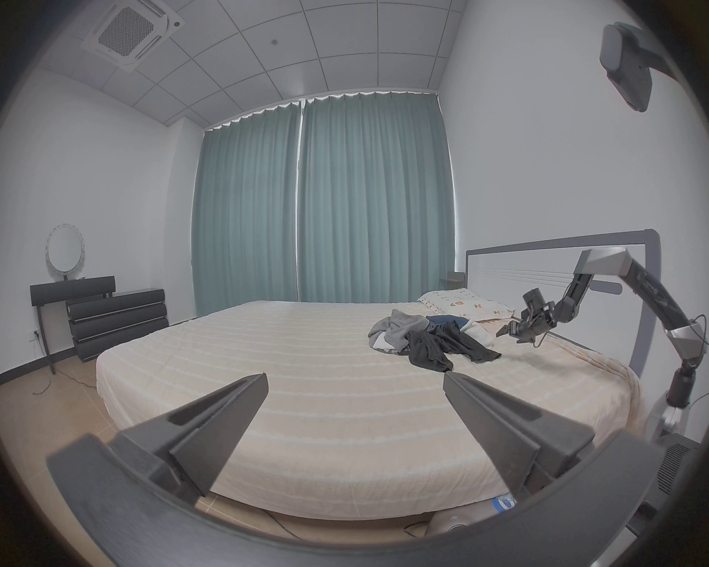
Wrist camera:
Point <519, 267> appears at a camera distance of 87 centimeters.
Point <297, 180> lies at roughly 194 centimeters from the camera.
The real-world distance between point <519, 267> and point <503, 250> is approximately 19 centimeters.
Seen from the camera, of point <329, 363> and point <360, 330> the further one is point <360, 330>.
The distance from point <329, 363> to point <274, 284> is 169 centimeters.
